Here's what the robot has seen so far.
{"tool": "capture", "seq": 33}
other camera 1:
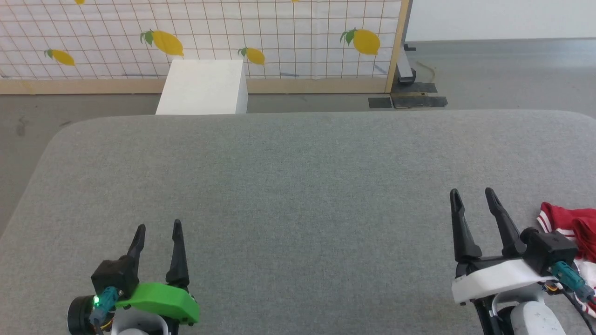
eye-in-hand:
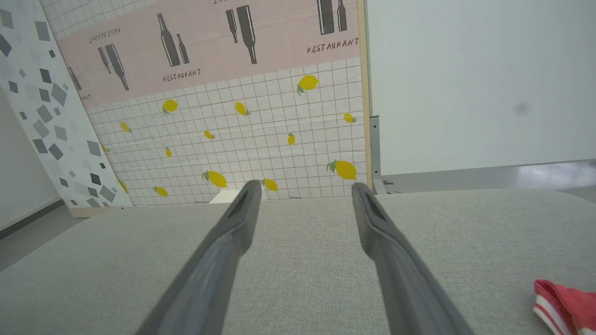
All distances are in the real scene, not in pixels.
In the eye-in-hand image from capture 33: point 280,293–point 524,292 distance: 24.1 cm
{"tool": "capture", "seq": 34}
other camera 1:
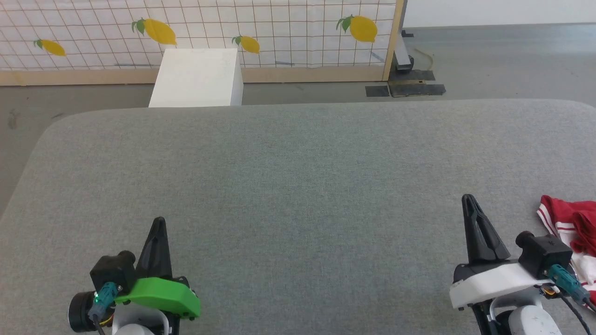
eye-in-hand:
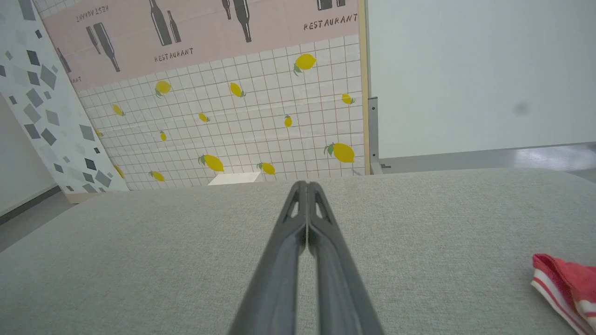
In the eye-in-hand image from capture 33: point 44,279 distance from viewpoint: 35.0 cm
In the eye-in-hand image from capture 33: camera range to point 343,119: 86.3 cm
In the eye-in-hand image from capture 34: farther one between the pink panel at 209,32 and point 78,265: the pink panel at 209,32
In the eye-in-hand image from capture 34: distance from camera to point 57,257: 34.8 cm
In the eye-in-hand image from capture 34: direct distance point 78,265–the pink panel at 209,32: 79.6 cm
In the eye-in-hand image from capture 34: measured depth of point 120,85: 96.6 cm
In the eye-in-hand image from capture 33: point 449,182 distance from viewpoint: 106.3 cm
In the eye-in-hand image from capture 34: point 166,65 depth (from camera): 89.4 cm
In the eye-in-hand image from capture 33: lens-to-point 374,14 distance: 86.4 cm
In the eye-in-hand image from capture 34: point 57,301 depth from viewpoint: 26.3 cm
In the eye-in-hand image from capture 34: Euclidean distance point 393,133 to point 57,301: 111.4 cm
